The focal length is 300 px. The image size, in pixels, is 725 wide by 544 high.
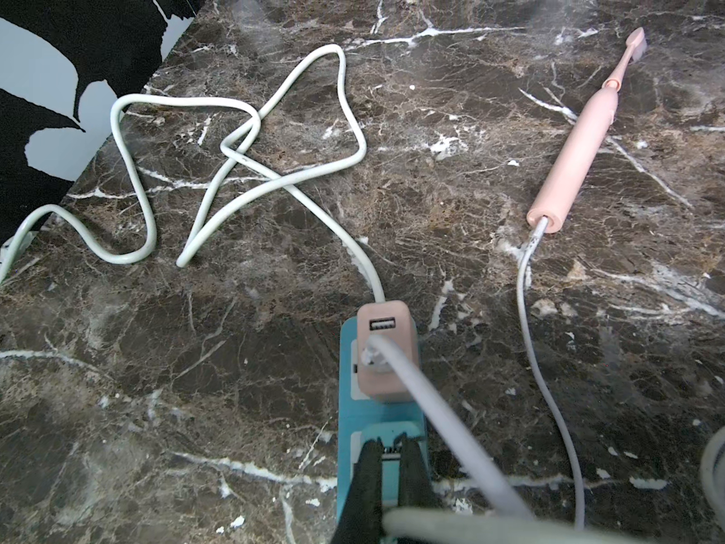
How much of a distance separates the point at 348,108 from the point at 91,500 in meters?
0.353

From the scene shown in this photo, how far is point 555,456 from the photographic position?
166 millimetres

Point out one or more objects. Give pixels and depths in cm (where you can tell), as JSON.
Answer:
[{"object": "blue power strip", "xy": [346, 470]}, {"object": "pink adapter", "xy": [366, 376]}, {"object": "pink electric toothbrush", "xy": [578, 155], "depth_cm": 22.0}, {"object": "thin white cable", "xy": [522, 307]}]

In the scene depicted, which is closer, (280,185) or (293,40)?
(280,185)

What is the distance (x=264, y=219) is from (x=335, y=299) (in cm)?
10.6

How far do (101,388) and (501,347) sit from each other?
0.996 ft

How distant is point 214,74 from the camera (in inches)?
15.87

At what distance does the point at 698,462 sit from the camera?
0.149m

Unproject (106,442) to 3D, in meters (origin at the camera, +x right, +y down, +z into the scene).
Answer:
(-0.184, 0.115, 0.234)

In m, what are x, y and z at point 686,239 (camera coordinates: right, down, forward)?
(0.229, -0.021, 0.196)

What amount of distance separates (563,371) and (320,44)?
1.366 feet

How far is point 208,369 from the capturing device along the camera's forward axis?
0.785ft

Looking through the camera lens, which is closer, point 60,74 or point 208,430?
point 208,430

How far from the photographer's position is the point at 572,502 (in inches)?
6.14

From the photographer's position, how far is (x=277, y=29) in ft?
1.368

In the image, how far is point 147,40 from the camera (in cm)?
47.6

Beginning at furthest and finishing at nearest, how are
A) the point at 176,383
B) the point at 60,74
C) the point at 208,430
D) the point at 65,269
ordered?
the point at 60,74
the point at 65,269
the point at 176,383
the point at 208,430

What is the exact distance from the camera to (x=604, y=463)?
0.521 ft
